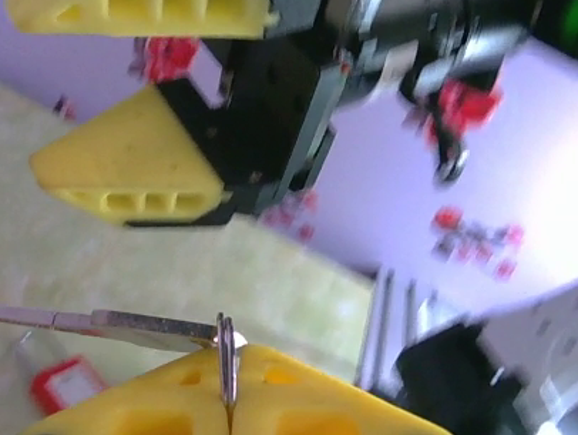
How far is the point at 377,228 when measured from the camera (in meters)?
0.733

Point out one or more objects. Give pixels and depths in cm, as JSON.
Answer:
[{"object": "key", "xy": [98, 321], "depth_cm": 9.9}]

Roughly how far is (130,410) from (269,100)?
5.26 inches

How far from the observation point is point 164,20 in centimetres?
13.0

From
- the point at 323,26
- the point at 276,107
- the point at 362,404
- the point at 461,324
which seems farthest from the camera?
the point at 461,324

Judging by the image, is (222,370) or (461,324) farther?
(461,324)

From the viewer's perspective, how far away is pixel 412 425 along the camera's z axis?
7.1 centimetres

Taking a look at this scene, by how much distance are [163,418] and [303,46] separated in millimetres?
124

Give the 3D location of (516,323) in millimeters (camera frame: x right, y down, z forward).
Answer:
(149, 69, 395)

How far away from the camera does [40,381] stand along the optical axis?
1.247ft

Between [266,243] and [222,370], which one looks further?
[266,243]

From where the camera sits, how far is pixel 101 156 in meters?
0.185

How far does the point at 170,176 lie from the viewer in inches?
7.38

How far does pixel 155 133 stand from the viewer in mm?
197

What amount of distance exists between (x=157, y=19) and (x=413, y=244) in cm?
63.6

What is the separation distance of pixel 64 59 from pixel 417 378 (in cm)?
60.6

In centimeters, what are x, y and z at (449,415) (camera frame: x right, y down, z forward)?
(10.0, 12.4, 37.8)

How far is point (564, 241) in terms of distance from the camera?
2.261 feet
